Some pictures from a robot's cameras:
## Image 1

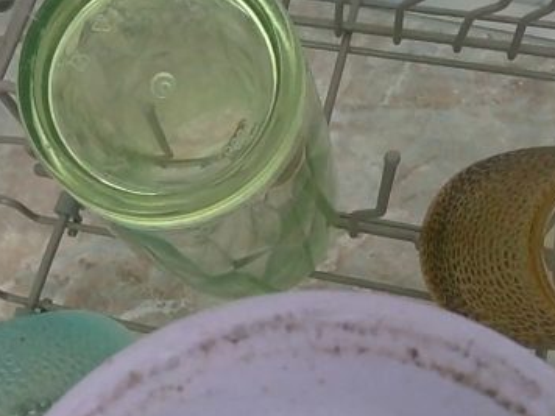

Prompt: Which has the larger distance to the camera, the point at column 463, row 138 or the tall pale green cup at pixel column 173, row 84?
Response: point at column 463, row 138

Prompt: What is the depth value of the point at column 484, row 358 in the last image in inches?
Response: 2.5

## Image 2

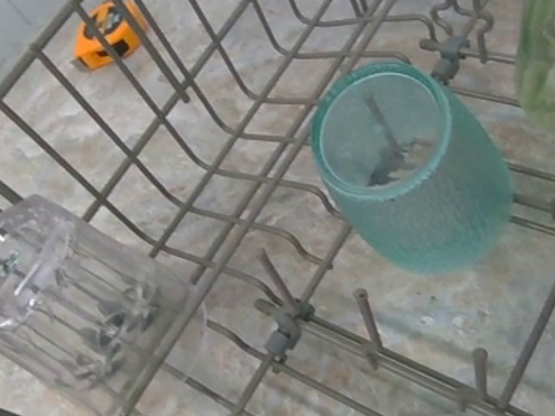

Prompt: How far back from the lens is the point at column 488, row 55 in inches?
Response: 14.7

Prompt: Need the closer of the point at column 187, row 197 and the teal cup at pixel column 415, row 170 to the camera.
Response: teal cup at pixel column 415, row 170

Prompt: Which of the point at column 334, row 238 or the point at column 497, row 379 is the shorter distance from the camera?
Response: point at column 497, row 379

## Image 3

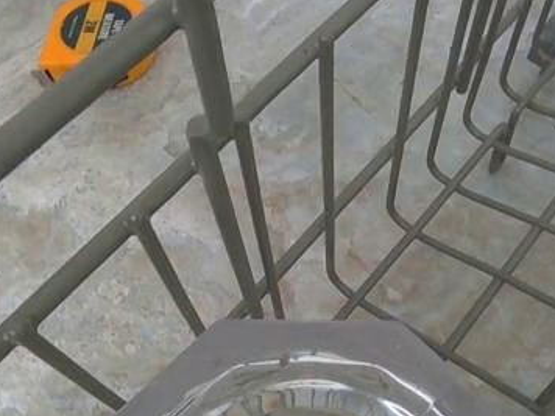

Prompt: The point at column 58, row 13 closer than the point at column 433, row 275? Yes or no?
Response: no

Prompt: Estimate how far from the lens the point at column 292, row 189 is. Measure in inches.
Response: 12.3

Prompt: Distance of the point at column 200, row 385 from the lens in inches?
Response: 3.8

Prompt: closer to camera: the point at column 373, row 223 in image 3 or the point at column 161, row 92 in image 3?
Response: point at column 373, row 223 in image 3

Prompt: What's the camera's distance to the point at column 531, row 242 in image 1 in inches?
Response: 6.4

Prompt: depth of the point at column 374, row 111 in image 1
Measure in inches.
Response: 13.1

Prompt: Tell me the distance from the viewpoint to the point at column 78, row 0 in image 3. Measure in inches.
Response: 14.5

